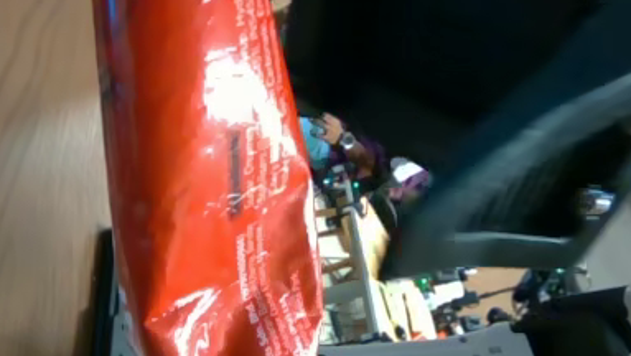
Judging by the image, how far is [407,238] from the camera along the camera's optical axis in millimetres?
89

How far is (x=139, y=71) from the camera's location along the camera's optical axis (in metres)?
0.055

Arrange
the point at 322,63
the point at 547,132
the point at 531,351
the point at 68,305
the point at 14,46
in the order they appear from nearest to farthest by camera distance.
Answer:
the point at 547,132
the point at 322,63
the point at 531,351
the point at 68,305
the point at 14,46

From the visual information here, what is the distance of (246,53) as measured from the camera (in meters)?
0.060

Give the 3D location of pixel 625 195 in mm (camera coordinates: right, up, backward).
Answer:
(67, -4, -126)

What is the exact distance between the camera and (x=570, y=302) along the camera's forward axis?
399 mm

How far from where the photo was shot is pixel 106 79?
0.056 meters

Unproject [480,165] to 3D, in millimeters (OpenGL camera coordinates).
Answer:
(27, 2, -94)

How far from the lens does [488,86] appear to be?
143 mm

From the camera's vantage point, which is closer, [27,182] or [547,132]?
[547,132]

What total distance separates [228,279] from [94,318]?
1.608 feet

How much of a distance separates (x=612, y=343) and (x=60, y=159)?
495 millimetres

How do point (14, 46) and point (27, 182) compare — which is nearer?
point (27, 182)

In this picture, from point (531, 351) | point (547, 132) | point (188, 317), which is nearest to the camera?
point (188, 317)

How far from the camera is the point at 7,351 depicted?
15.13 inches

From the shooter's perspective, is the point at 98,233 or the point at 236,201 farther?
the point at 98,233

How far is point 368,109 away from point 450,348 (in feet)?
0.923

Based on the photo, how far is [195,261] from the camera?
0.060 metres

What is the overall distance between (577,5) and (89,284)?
1.612ft

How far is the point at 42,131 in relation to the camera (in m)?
0.511

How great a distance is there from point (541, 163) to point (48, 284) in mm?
453

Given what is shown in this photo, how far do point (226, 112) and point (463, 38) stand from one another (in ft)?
0.331

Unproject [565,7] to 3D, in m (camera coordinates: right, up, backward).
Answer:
(0.054, 0.037, -0.126)
